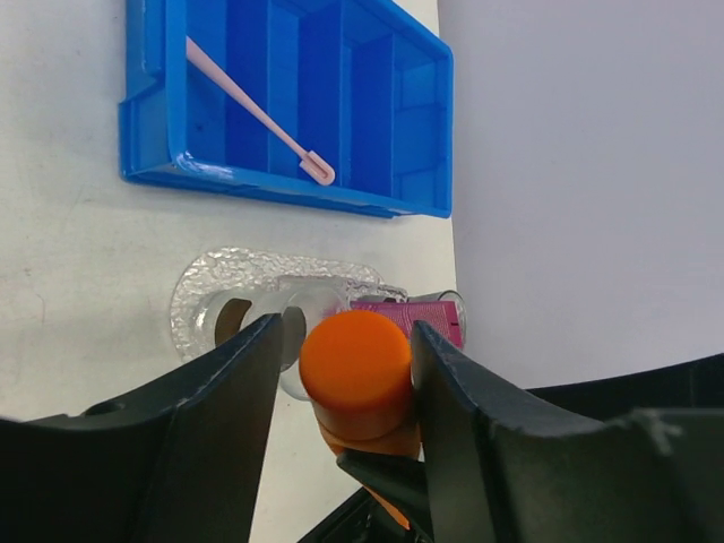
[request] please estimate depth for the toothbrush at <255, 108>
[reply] ~0.331 m
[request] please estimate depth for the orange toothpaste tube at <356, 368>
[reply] ~0.108 m
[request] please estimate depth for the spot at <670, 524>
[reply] ~0.029 m
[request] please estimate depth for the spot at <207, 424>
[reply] ~0.079 m
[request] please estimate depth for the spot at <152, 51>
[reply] ~0.264 m
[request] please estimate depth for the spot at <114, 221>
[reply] ~0.312 m
